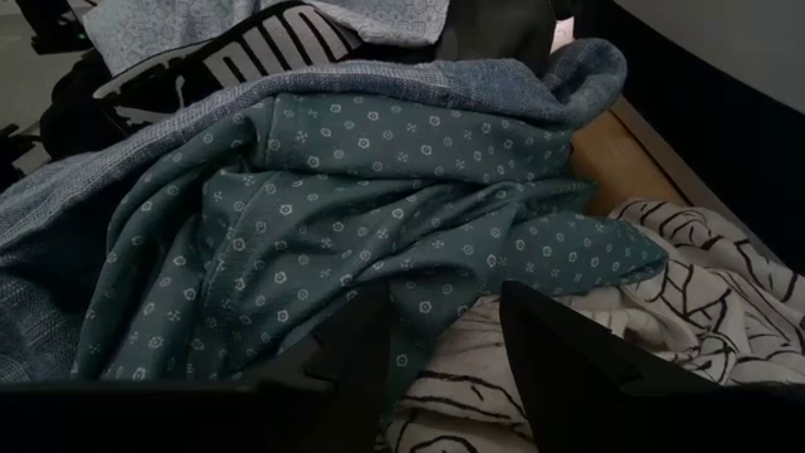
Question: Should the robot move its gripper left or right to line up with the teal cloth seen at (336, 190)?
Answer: left

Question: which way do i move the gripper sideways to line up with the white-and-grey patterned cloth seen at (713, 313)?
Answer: right

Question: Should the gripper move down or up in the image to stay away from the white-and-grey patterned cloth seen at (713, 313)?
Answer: up

